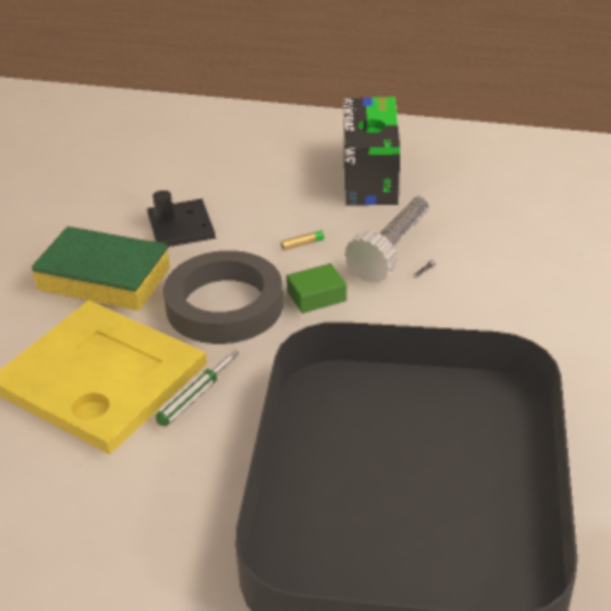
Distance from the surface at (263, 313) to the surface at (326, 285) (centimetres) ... 6.8
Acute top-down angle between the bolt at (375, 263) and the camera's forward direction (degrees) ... 34
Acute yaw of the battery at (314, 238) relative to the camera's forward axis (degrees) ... 69
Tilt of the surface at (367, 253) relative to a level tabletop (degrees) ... 89
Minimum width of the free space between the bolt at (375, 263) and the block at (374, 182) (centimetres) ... 3.3
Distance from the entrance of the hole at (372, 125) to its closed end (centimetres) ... 1.0
